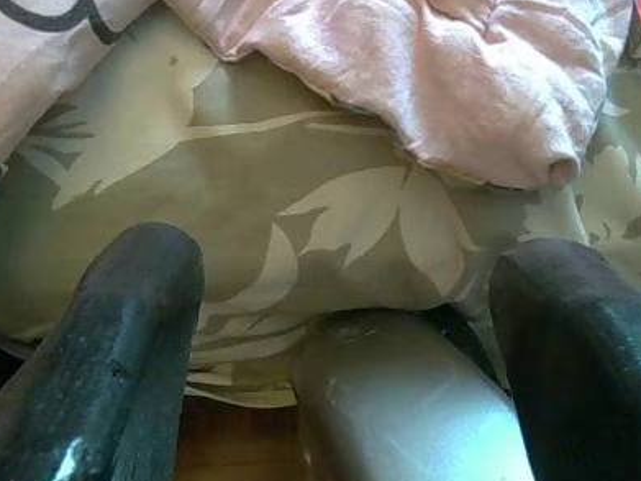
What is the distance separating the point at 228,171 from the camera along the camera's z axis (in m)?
0.220

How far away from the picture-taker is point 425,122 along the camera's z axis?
203 mm

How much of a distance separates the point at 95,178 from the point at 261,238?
0.059 m

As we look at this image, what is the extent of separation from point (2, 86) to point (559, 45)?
16.6cm

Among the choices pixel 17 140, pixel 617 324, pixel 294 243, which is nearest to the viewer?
pixel 617 324

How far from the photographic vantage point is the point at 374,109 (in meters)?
0.204

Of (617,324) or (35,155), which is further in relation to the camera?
(35,155)

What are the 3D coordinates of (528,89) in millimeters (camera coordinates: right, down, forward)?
(62, -45, 198)

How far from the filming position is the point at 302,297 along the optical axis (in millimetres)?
249

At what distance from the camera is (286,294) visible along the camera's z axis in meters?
0.247

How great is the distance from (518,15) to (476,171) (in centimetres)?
5.0

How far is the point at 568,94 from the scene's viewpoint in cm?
20.0

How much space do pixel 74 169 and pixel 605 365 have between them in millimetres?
186

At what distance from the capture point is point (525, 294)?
9.0cm

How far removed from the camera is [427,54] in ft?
0.665

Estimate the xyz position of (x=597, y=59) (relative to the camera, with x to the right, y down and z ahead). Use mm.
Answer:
(86, -56, 207)

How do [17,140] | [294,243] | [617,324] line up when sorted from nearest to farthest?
1. [617,324]
2. [17,140]
3. [294,243]

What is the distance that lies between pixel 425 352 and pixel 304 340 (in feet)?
0.184

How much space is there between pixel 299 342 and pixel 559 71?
14.8 cm

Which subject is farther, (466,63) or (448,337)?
(448,337)

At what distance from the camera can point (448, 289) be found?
24.9 centimetres

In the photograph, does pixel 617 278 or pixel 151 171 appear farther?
pixel 151 171

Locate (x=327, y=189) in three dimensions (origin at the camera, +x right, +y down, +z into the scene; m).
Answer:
(0.002, -0.017, 0.225)
